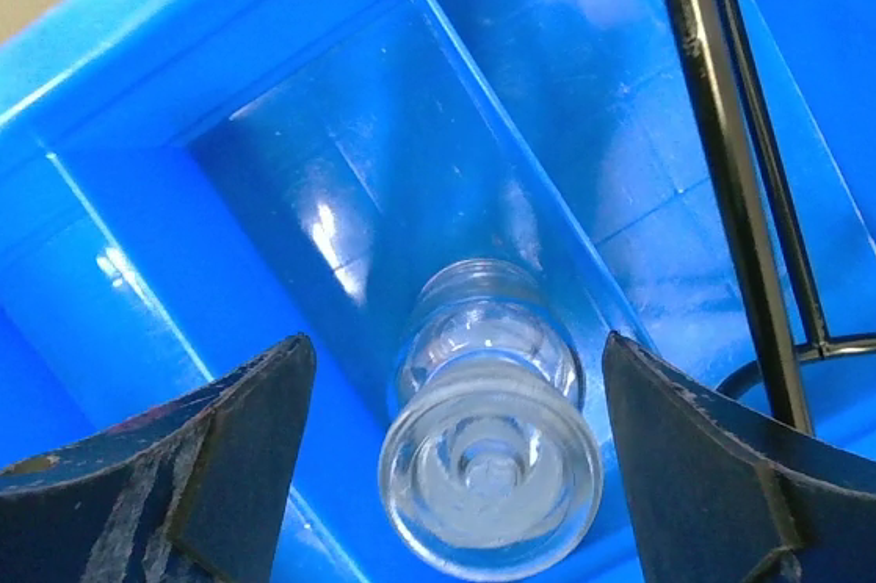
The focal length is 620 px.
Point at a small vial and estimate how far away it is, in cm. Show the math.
Location: (489, 463)
Opposite edges: (400, 404), (594, 441)
Size in the image = √((594 - 400)² + (441 - 404)²) = 197 px
Actual size ≈ 3.3 cm
Distance = focal length · actual size / size in the image = 620 · 3.3 / 197 = 10.4 cm
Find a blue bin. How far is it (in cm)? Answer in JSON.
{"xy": [333, 91], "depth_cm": 17.5}
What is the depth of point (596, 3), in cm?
16.9
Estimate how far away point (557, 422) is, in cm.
10.0
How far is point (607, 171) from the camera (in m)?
0.18
